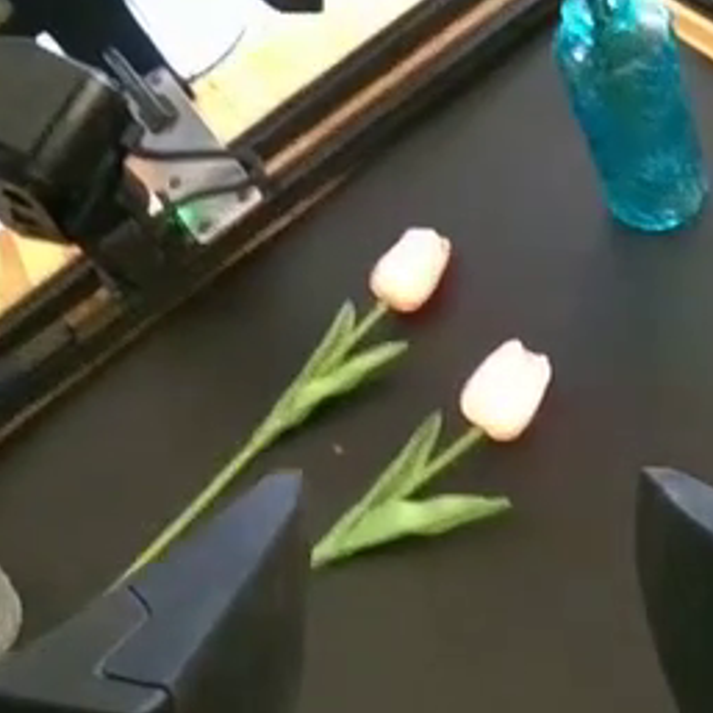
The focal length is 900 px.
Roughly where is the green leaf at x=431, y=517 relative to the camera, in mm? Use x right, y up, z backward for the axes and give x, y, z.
(10, -76, -419)
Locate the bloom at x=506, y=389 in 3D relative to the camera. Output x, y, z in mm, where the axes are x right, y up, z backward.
(46, -17, -429)
